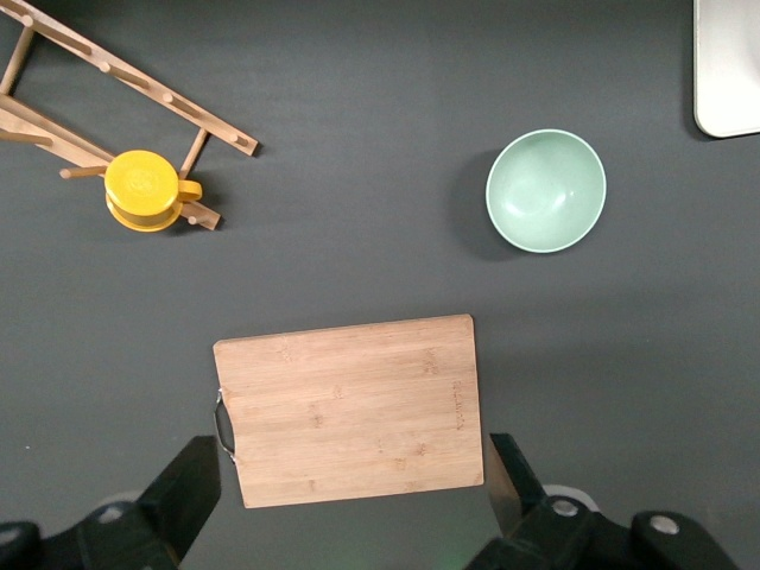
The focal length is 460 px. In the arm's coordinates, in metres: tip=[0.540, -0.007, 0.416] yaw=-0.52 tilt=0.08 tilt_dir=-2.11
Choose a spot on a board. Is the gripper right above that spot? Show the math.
Board: at (350, 405)
Spot straight below the gripper: (376, 283)
Offset right in the image: about -0.036 m
Offset up in the image: about -0.159 m
Image right, in the arm's axes = (cos(yaw), sin(yaw)) = (cos(-0.52), sin(-0.52)) = (0.868, -0.497)
Image up, in the arm's axes = (-sin(yaw), cos(yaw)) = (0.497, 0.868)
Move = offset right * image right + offset up * image up = -0.036 * (0.868, -0.497) + (-0.159) * (0.497, 0.868) = (-0.110, -0.120) m
New position = tip + move = (0.540, -0.007) + (-0.110, -0.120) = (0.430, -0.127) m
Length of the move = sqrt((-0.110)^2 + (-0.120)^2) = 0.163 m
Lined up (within 0.02 m)? 0.163 >= 0.02, so no
